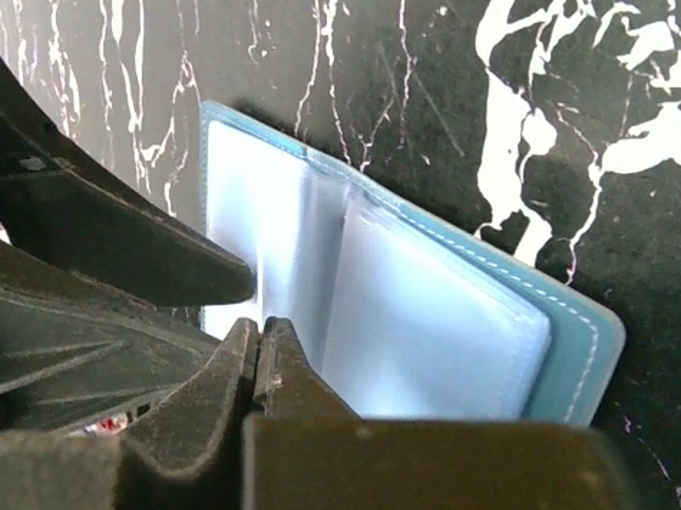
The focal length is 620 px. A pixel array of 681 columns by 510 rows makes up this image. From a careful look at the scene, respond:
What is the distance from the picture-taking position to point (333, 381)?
191 mm

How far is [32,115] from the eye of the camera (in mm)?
177

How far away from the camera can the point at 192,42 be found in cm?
22.9

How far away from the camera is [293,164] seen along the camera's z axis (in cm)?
18.5

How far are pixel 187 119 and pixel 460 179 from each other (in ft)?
0.458

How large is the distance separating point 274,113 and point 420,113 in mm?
63

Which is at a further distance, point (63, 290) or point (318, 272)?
point (318, 272)

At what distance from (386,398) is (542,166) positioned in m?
0.077

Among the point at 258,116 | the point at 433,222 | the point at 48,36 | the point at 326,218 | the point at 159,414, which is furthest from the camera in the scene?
the point at 48,36

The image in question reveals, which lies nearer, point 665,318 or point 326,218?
point 665,318

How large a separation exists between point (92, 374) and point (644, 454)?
0.137 m

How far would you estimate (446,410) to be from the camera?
0.153 m

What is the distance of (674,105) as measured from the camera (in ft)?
0.350

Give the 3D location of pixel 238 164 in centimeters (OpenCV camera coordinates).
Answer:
(-3.5, -3.1, 20.8)

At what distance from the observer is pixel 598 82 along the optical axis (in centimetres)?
11.6

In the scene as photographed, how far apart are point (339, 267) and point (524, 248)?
0.060m

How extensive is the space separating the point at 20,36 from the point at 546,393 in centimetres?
43.8

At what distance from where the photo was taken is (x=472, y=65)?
0.136 meters

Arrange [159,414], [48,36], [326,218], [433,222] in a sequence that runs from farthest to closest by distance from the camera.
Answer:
[48,36] → [326,218] → [433,222] → [159,414]

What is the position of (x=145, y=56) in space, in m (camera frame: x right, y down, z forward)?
(-0.085, -0.086, 0.265)

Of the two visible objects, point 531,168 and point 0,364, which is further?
point 0,364

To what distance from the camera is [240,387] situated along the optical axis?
9.9cm

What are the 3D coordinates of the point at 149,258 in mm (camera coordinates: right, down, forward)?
(-61, 1, 193)
